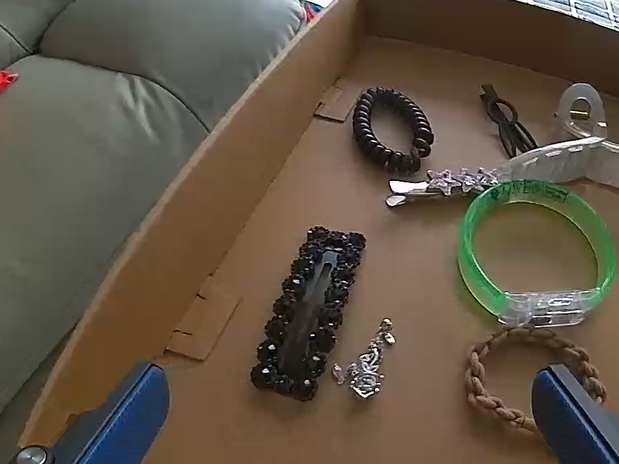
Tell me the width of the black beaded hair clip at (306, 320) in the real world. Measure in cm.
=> 2.8 cm
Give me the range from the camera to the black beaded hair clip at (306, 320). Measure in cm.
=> 17.5 cm
